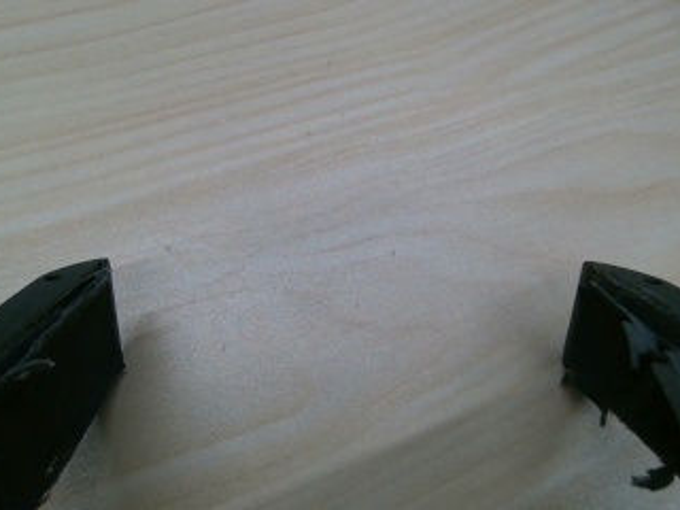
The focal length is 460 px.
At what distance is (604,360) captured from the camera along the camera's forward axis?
0.081 meters

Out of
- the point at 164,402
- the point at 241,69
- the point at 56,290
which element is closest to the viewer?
the point at 56,290

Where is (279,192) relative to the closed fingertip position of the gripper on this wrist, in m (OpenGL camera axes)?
(-0.016, 0.023, -0.002)

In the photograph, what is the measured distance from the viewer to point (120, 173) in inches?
4.55

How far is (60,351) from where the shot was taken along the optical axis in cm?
6.6

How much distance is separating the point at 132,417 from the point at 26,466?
0.031 meters

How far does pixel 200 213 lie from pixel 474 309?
6.9 centimetres

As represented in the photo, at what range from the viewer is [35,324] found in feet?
0.207

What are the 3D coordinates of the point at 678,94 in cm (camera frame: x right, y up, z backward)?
(9.6, 4.6, -13.9)

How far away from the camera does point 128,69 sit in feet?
0.430

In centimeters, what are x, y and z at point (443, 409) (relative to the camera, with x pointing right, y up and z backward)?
(2.1, -3.2, -9.7)

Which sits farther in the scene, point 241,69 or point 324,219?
point 241,69

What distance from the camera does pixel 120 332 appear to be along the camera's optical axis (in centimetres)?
9.8

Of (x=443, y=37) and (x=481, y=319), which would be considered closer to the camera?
(x=481, y=319)

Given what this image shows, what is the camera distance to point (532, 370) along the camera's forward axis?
0.101 m

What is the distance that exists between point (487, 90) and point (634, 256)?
0.059 meters

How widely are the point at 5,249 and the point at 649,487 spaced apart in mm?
146

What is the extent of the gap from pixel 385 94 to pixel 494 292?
63 millimetres

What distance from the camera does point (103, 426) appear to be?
0.294 ft

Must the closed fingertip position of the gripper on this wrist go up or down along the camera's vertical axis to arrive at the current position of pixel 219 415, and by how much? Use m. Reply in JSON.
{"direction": "down", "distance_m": 0.025}

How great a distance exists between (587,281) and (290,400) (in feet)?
0.198

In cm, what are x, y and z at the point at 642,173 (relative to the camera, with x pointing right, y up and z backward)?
(7.8, 2.1, -12.6)

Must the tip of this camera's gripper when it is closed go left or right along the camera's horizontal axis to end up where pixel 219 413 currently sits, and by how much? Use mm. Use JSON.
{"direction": "left", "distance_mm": 25}

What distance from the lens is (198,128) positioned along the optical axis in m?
0.123

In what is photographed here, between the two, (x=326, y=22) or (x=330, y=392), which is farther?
(x=326, y=22)

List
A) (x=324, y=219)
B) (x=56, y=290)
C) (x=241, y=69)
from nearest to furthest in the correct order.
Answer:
1. (x=56, y=290)
2. (x=324, y=219)
3. (x=241, y=69)

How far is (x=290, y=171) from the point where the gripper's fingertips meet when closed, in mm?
33
